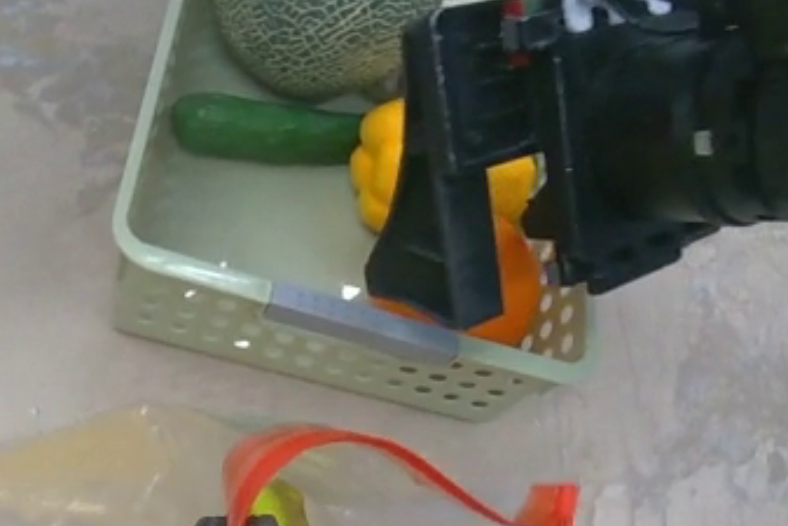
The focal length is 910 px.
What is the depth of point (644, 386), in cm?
50.0
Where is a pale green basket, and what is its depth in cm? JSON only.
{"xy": [263, 246], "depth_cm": 45.6}
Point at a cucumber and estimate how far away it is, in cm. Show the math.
Position in the image: (220, 127)
Edge pixels: (172, 120), (358, 142)
Size in the image = sqrt((358 - 172)^2 + (142 - 120)^2) = 187 px
Actual size: about 9.6 cm
Distance = focal length * actual size / size in the image = 910 * 9.6 / 187 = 46.7 cm
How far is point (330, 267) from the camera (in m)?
0.46
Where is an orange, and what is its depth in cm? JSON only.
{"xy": [522, 286], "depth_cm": 41.4}
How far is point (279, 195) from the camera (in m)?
0.47
